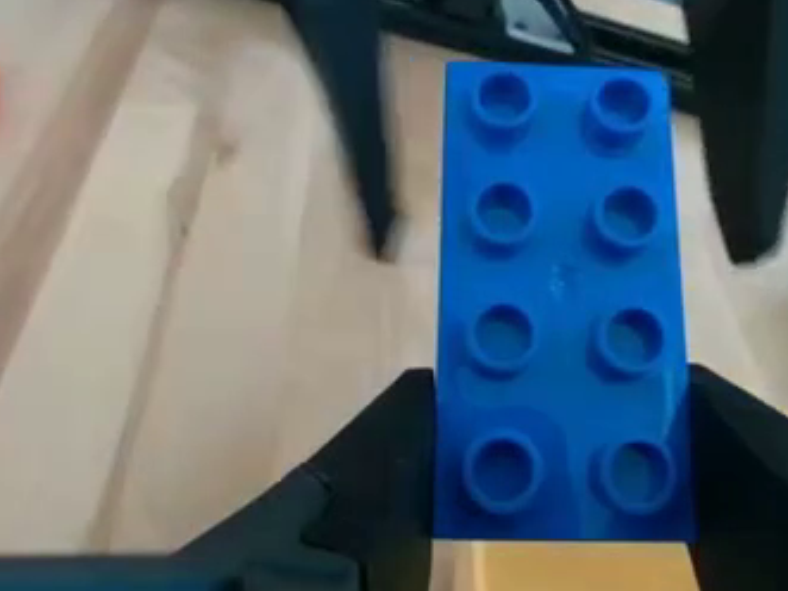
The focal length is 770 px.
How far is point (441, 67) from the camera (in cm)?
47.5
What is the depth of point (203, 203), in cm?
33.4
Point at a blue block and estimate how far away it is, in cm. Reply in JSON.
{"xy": [563, 353], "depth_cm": 8.4}
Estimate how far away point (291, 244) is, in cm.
33.5
